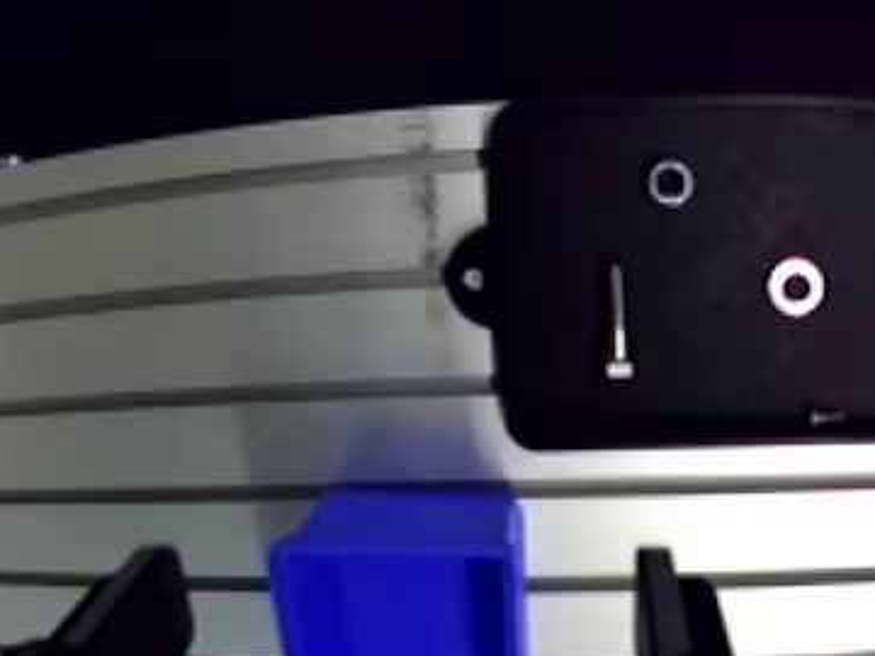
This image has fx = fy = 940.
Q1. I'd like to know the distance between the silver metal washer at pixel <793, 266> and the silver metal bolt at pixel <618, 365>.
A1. around 9 cm

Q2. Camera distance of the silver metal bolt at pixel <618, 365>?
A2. around 39 cm

